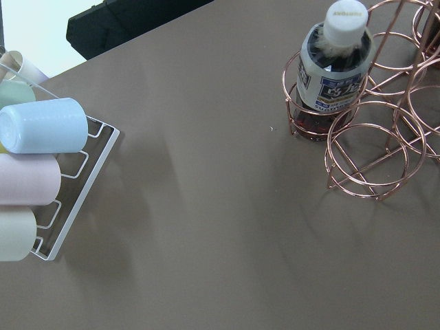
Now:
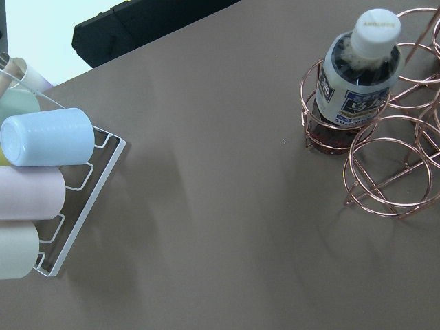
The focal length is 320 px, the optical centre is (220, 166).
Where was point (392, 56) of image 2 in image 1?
[362, 44]
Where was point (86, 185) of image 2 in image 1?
[82, 173]
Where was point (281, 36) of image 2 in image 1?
[269, 27]
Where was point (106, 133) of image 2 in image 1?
[100, 123]
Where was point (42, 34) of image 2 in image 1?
[37, 27]
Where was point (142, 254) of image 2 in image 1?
[136, 238]
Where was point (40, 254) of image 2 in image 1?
[38, 238]
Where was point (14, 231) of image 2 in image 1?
[12, 215]
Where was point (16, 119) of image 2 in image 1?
[12, 108]
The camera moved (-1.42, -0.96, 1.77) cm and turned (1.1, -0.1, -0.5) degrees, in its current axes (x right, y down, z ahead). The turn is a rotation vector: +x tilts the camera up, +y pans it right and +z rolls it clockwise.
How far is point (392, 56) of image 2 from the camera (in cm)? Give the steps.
Match in image 1: (362, 44)
Lens distortion: small
With the camera's turn undone = (362, 44) rotated by (-1.1, 0.1, 0.5) degrees = (363, 52)
Shift in x = 363 - 392 = -29 px
Pixels from centre = 363 - 220 = 143 px
Depth = (focal length · move right - pixels from centre · move ahead) / shift = (320 · (-1.42) - 143 · 1.77) / (-29) = (-454.4 - 253.11) / (-29) = -707.51 / (-29) = 24.4 cm
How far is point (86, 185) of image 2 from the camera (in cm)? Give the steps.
Match in image 1: (82, 173)
Lens distortion: small
With the camera's turn undone = (82, 173) rotated by (-1.1, 0.1, 0.5) degrees = (83, 178)
Shift in y = 178 - 185 = -7 px, too small to triangulate
Estimated depth ≈ 49.7 cm
